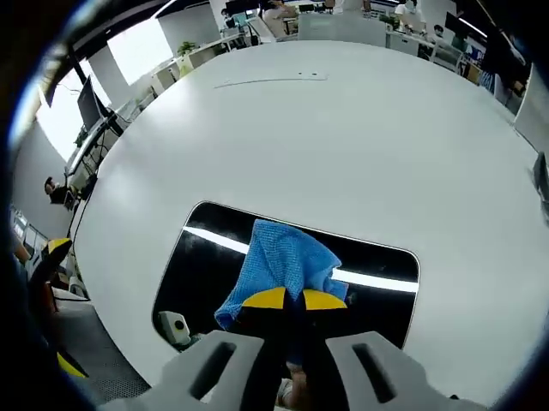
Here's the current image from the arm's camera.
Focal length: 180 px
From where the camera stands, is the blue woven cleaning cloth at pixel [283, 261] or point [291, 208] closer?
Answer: The nearer one is the blue woven cleaning cloth at pixel [283, 261].
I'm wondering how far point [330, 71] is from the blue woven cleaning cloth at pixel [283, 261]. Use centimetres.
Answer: They're about 44.0 cm apart.
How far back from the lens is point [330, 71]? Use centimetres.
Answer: Close to 33.2 cm.
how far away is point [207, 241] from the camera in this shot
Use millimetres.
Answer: Roughly 163 mm from the viewpoint.
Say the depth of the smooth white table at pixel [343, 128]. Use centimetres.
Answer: Depth: 21.6 cm.
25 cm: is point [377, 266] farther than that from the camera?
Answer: No
